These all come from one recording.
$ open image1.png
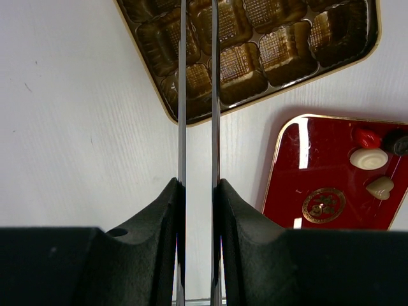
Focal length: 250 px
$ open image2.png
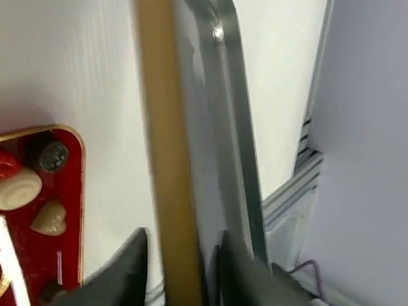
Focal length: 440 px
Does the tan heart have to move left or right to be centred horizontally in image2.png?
right
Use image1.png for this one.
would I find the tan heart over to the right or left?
right
